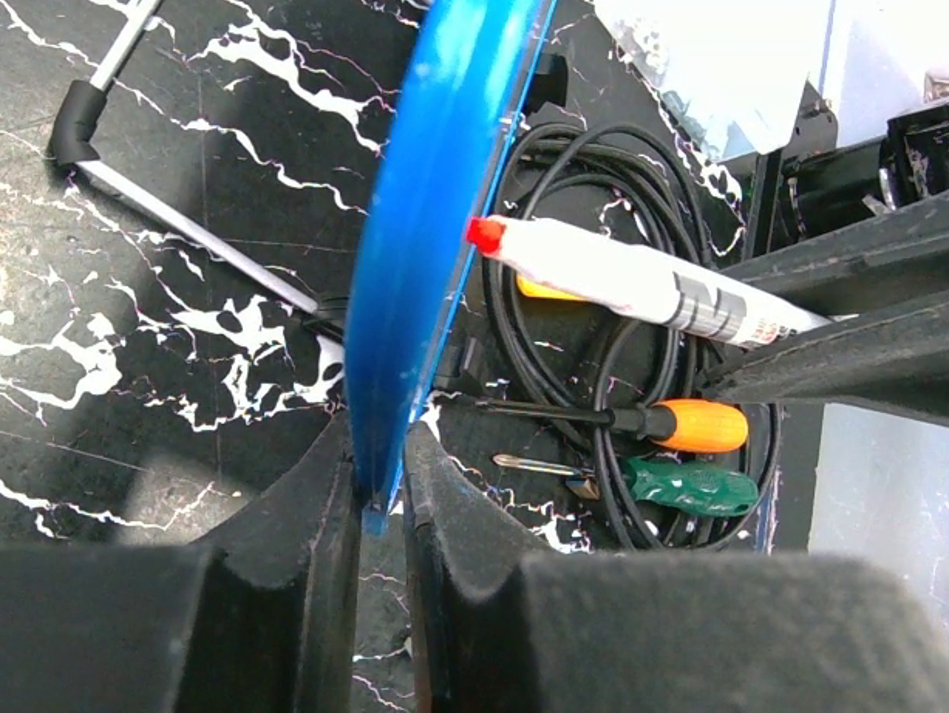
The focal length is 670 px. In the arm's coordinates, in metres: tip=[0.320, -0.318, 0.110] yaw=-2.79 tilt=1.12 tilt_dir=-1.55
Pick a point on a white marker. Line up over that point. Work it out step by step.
White marker: pixel (656, 288)
Going straight down, the gripper lands at: (228, 431)
Offset right in the image ≈ -0.005 m, after correcting for the viewing angle (in raw pixels, the point is right of the landing spot)
Offset up in the image ≈ 0.018 m
Image right, in the arm's axes = (cos(yaw), sin(yaw)) = (cos(-2.79), sin(-2.79)) = (-0.939, -0.344)
Image up, in the arm's axes = (-sin(yaw), cos(yaw)) = (0.344, -0.939)
Move = offset right * image right + offset up * image up = -0.005 * (-0.939, -0.344) + 0.018 * (0.344, -0.939) = (0.011, -0.015) m
Goal = tip + move = (0.320, -0.318) + (0.011, -0.015) = (0.331, -0.333) m
Distance to move = sqrt(0.011^2 + (-0.015)^2) = 0.019 m
Lined up already (within 0.02 m)? 0.019 < 0.02, so yes
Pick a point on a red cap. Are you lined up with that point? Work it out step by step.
Red cap: pixel (483, 229)
Going straight down, the gripper lands at: (228, 431)
Offset right in the image ≈ -0.034 m, after correcting for the viewing angle (in raw pixels, the point is right of the landing spot)
Offset up in the image ≈ 0.021 m
Image right, in the arm's axes = (cos(yaw), sin(yaw)) = (cos(-2.79), sin(-2.79)) = (-0.939, -0.344)
Image up, in the arm's axes = (-sin(yaw), cos(yaw)) = (0.344, -0.939)
Move = offset right * image right + offset up * image up = -0.034 * (-0.939, -0.344) + 0.021 * (0.344, -0.939) = (0.039, -0.008) m
Goal = tip + move = (0.320, -0.318) + (0.039, -0.008) = (0.359, -0.326) m
Distance to move = sqrt(0.039^2 + (-0.008)^2) = 0.040 m
Lined up (within 0.02 m)? 0.040 >= 0.02, so no
